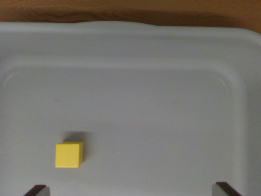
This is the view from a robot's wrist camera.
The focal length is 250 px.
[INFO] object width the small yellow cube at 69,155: 5.4 centimetres
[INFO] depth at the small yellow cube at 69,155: 46.1 centimetres
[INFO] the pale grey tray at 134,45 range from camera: 51.4 centimetres
